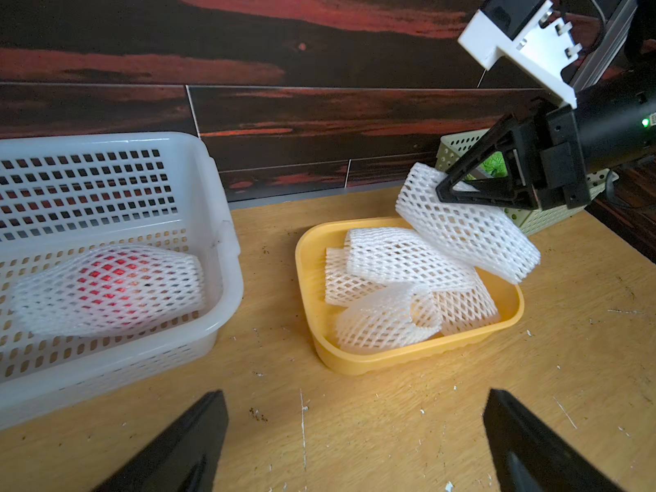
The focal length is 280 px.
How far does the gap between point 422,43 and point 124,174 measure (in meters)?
0.405

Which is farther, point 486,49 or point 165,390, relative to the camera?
point 165,390

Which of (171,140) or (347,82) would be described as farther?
(347,82)

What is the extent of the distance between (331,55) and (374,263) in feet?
0.814

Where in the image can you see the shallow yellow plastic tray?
[371,363]

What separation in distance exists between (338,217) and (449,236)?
0.213 meters

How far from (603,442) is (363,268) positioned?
300mm

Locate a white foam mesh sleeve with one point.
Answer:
(468, 232)

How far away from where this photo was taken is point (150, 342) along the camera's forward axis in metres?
0.184

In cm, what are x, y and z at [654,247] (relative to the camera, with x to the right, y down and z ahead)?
(62.6, 0.2, 47.5)

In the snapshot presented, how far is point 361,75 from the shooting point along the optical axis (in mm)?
373

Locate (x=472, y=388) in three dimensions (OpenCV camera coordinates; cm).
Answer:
(15.7, 14.4, 28.4)

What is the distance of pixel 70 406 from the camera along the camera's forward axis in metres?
0.243

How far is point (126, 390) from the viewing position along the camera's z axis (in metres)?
0.259

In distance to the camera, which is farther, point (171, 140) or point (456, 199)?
point (171, 140)

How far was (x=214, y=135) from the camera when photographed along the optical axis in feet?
1.195

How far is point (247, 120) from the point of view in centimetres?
36.6

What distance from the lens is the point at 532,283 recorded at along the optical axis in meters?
0.391

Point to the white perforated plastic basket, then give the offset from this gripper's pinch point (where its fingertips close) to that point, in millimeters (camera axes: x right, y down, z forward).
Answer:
(225,255), offset (-92, -44, 143)

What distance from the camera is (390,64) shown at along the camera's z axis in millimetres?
376
